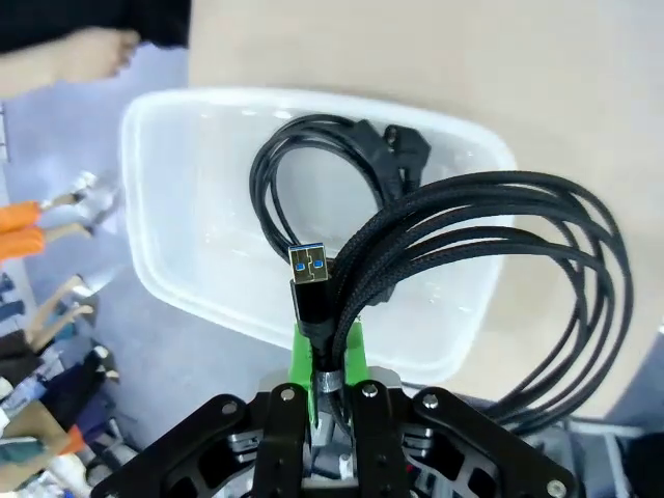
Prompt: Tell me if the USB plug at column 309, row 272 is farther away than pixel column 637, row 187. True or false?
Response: false

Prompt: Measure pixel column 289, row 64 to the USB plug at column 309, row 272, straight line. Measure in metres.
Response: 0.293

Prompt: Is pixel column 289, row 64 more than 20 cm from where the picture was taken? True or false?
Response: true

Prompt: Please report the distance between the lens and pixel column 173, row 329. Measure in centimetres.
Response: 197.7

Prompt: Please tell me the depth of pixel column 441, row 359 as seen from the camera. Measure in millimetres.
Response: 295

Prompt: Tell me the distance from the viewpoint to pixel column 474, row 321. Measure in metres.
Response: 0.270

